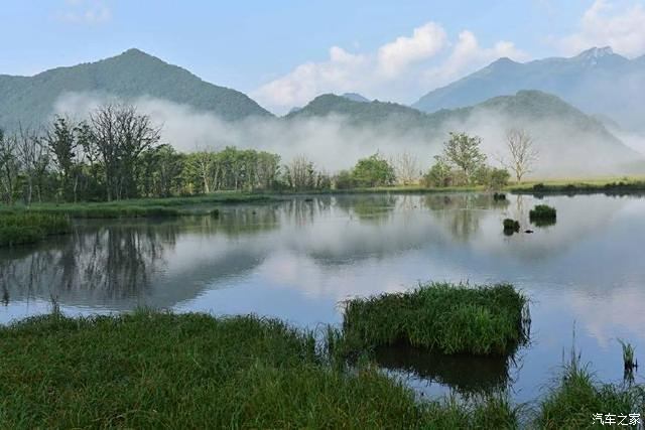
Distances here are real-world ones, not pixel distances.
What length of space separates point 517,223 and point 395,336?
2234cm

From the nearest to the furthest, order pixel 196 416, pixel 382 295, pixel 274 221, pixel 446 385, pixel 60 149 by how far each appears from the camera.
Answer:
pixel 196 416 → pixel 446 385 → pixel 382 295 → pixel 274 221 → pixel 60 149

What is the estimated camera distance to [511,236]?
2823 centimetres

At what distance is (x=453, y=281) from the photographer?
56.5 ft

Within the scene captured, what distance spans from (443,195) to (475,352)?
214 feet

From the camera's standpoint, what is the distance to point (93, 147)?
6750cm

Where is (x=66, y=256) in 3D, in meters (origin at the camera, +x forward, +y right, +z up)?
(25.50, -11.84, -1.91)

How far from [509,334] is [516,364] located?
108cm

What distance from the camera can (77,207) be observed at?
49.9m

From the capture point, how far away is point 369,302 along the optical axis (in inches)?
498

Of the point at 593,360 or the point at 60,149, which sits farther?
the point at 60,149

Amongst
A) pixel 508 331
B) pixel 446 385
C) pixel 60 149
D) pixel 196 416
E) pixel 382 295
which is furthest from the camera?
pixel 60 149

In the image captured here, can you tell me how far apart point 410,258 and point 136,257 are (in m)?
12.5

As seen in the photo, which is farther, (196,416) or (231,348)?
(231,348)

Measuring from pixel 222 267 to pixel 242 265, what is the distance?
2.76 feet

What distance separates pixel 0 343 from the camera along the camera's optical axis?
376 inches

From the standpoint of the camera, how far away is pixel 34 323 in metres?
11.3

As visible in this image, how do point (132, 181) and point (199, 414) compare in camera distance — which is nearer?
point (199, 414)

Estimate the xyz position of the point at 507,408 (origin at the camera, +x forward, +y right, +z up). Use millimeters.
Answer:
(7062, 2365, -2474)

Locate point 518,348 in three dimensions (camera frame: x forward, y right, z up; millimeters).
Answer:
(10797, 3832, -2620)

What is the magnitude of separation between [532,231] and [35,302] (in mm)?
24247

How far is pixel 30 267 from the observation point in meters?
22.5

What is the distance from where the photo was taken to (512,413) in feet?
23.0
